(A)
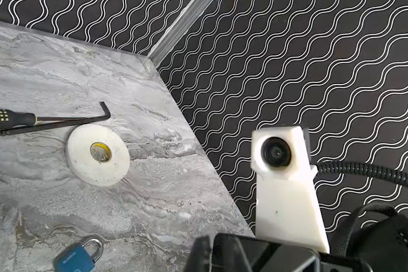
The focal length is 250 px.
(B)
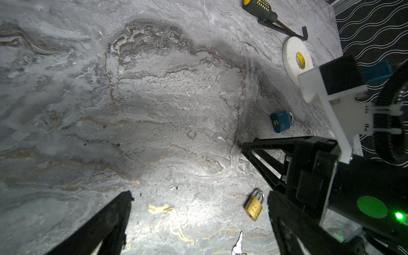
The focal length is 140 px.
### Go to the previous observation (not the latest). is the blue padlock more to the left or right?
left

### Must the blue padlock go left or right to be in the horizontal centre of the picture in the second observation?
left

